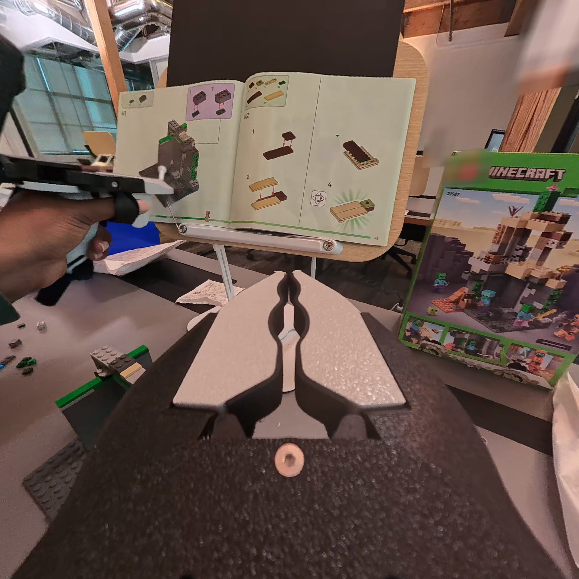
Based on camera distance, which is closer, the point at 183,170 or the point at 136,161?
the point at 183,170

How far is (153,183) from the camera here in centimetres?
28.3

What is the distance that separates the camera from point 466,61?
4216 millimetres

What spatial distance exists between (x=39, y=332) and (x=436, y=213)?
2.010 ft

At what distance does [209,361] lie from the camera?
7.5cm

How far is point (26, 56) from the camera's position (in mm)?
4326

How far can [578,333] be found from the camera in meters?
0.280

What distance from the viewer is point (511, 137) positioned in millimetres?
1789

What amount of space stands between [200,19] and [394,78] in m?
0.260

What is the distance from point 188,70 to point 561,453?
1.937 feet

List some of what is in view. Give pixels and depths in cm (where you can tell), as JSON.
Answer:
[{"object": "dark baseplate", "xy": [50, 482], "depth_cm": 21.3}, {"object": "page clip", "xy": [162, 170], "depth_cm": 32.8}, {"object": "paper bag", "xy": [141, 260], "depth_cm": 49.5}, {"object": "wooden book stand", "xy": [413, 156]}, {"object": "booklet", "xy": [344, 125], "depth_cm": 26.9}]

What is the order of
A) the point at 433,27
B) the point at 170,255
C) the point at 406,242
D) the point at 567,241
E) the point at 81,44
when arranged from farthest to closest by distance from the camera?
the point at 433,27
the point at 81,44
the point at 406,242
the point at 170,255
the point at 567,241

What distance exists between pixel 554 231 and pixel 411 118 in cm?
19.3

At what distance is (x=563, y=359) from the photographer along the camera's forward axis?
294 mm

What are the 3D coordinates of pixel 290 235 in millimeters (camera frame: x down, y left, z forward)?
(-63, -1, 287)

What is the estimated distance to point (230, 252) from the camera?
104.11 inches

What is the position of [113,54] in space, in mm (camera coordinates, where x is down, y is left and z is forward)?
(-3187, 2386, 3293)

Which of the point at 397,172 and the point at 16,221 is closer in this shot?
the point at 16,221
